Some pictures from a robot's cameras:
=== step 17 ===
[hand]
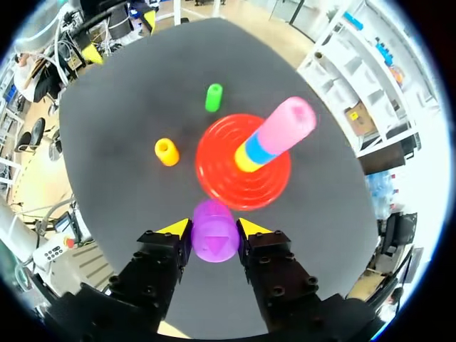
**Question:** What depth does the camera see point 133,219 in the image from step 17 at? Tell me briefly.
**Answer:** Maybe 22.3 centimeters.

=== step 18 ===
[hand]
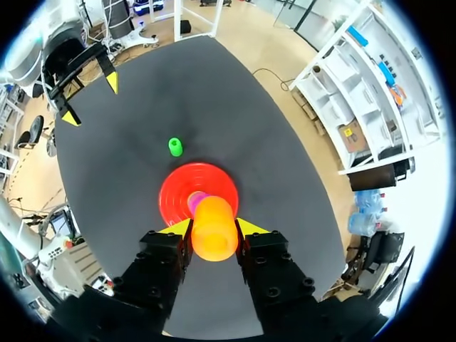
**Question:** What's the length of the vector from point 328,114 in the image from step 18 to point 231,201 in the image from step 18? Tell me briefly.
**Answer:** It comes to 137.4 centimeters.

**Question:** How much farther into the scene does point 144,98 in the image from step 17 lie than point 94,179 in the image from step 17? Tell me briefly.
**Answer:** 4.8 centimeters farther.

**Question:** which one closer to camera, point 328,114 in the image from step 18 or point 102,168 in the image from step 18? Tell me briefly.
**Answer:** point 102,168 in the image from step 18

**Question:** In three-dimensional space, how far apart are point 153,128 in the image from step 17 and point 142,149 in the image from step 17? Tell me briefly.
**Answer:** Roughly 4.4 centimeters.

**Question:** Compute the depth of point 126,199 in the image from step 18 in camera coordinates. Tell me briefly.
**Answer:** Approximately 29.5 centimeters.

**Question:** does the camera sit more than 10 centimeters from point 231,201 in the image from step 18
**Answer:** Yep

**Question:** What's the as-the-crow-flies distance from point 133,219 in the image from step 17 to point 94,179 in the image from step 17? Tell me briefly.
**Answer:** Approximately 12.0 centimeters.

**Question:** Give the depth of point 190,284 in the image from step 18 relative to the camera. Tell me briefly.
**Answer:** That's 28.0 centimeters.

